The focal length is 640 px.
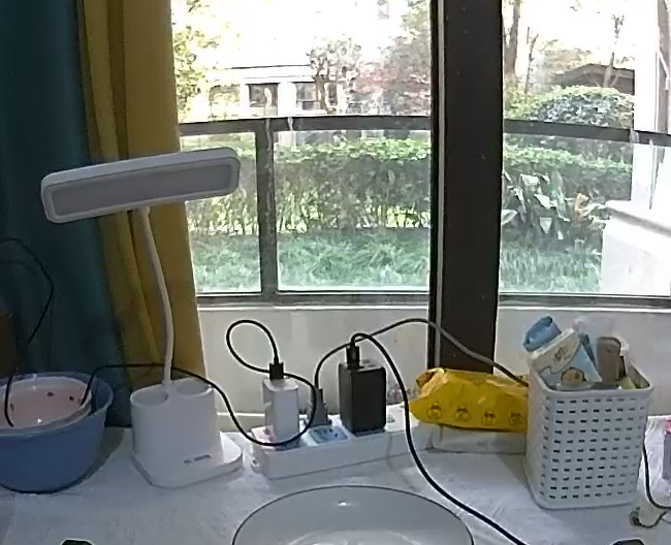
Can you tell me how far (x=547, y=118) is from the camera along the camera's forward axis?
2.142m

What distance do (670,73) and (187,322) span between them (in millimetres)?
2097

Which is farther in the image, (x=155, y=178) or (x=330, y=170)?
(x=330, y=170)

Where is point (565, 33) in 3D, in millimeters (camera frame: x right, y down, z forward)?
(798, -871, 2053)

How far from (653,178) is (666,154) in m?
0.104

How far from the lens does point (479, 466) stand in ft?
1.991

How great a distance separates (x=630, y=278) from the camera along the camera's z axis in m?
2.218

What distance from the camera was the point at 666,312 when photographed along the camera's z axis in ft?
6.778

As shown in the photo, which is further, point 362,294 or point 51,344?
point 362,294

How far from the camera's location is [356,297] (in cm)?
221.0

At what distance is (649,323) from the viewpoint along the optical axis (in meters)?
2.062

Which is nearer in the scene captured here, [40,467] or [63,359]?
[40,467]

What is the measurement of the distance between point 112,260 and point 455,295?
376 mm

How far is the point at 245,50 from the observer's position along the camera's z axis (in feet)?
5.975

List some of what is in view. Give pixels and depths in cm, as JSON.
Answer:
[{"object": "blue basin", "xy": [32, 443], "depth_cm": 51.0}, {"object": "white basket", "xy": [586, 437], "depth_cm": 49.9}, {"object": "power strip", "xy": [321, 448], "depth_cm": 61.0}, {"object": "white desk lamp", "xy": [173, 434], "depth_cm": 61.3}]

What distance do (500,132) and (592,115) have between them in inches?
66.05

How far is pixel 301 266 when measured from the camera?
221.0 cm

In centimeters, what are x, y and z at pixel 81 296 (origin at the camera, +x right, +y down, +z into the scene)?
(-28.0, 2.1, 66.4)
